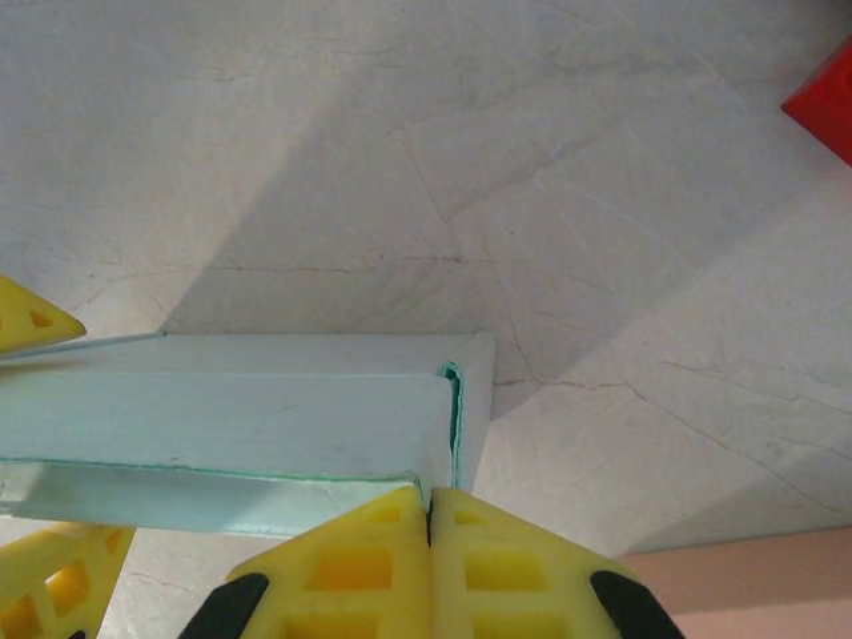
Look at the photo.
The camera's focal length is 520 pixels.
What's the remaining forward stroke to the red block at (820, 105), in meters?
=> 0.115 m
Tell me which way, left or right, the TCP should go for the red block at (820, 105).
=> right
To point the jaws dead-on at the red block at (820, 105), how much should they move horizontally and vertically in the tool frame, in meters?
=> right: 0.128 m / up: 0.061 m
